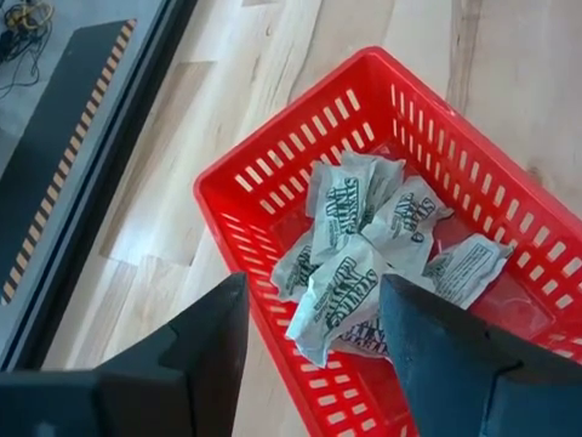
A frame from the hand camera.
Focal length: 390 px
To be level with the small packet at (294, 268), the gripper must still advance 7.2 cm.
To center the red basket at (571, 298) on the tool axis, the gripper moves 9.8 cm right and 2.0 cm down.
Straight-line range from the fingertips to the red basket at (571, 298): 10.5 cm.
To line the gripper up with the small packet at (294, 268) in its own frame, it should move 0.4 cm left and 3.0 cm down.
